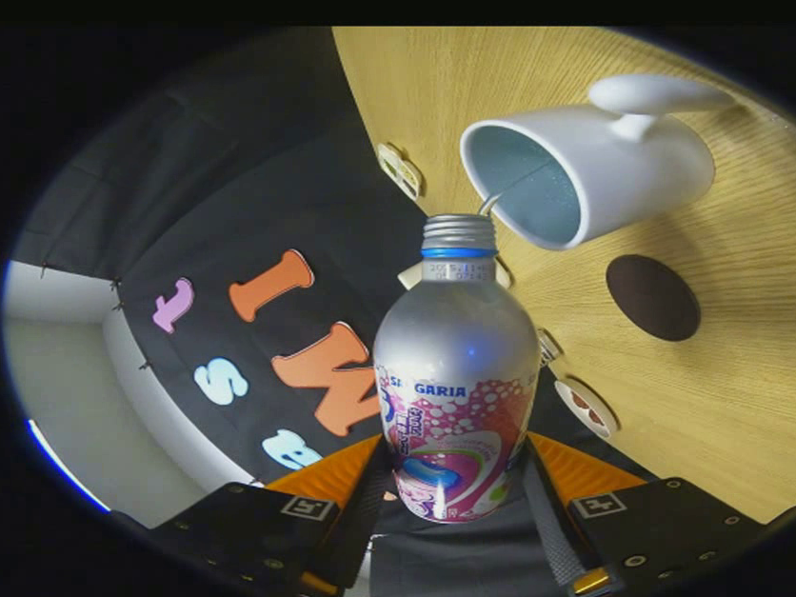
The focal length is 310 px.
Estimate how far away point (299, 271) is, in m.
0.65
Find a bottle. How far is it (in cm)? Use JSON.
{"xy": [456, 393], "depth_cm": 9.4}
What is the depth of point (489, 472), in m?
0.11
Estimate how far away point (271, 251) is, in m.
0.63
